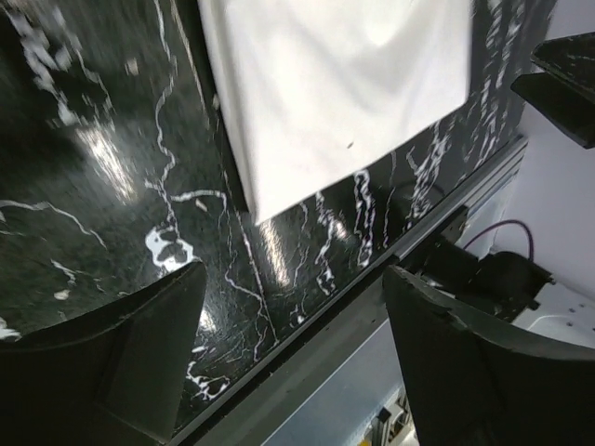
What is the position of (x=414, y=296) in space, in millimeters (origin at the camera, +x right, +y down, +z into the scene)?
(35, 21, 110)

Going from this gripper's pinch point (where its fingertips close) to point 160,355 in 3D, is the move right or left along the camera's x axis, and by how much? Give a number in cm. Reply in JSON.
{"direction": "left", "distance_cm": 3.7}

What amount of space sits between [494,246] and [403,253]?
1.490 feet

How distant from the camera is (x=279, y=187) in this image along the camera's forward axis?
0.769ft

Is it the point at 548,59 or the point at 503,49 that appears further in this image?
the point at 503,49

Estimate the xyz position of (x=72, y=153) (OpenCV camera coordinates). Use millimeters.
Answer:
(-106, -34, 167)

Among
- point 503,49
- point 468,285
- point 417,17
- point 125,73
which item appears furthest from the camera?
point 468,285

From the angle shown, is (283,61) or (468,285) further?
(468,285)

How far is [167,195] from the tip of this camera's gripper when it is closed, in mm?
104

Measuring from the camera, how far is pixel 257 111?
0.195 m

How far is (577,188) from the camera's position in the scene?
0.634 m

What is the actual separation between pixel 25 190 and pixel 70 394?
0.137 m

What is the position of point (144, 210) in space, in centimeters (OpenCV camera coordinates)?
(-8.8, -0.9, 20.6)

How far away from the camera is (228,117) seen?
0.654 feet

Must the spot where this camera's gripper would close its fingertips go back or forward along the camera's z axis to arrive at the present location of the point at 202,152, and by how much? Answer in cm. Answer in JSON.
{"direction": "forward", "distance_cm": 6.5}

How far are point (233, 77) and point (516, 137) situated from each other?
0.623 m

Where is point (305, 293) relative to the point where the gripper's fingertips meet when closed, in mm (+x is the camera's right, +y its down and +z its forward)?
(8, 48, 217)

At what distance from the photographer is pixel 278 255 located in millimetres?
309

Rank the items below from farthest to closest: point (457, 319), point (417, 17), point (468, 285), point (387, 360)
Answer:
point (387, 360) → point (468, 285) → point (417, 17) → point (457, 319)

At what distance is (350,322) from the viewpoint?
1.559 feet

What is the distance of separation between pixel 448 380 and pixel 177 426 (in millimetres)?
311

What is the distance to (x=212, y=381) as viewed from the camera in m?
0.328

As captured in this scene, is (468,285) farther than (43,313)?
Yes

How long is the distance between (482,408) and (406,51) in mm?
237

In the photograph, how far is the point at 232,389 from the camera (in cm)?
36.0

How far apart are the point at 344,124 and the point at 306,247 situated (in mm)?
126

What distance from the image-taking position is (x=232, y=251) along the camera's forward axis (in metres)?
0.269
